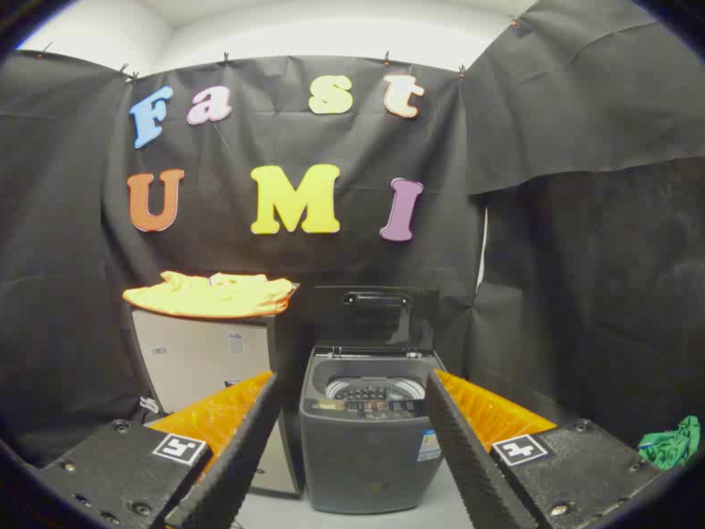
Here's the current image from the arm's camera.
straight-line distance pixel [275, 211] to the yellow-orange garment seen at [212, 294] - 57.2 cm
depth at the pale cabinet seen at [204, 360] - 55.3 cm
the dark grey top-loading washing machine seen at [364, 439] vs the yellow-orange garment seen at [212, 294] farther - the yellow-orange garment
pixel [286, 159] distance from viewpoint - 108.5 cm
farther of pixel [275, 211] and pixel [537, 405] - pixel [275, 211]
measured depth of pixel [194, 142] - 102.0 cm
